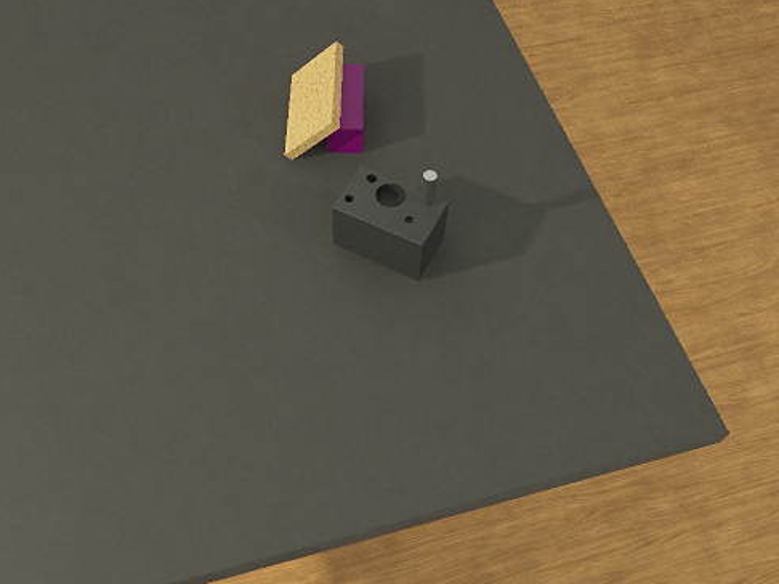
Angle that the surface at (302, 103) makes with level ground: 44°
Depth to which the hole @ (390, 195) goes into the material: 0.015 m
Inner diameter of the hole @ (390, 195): 0.034 m
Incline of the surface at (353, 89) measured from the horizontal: 0°
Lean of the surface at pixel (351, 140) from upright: 0°
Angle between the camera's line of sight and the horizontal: 58°
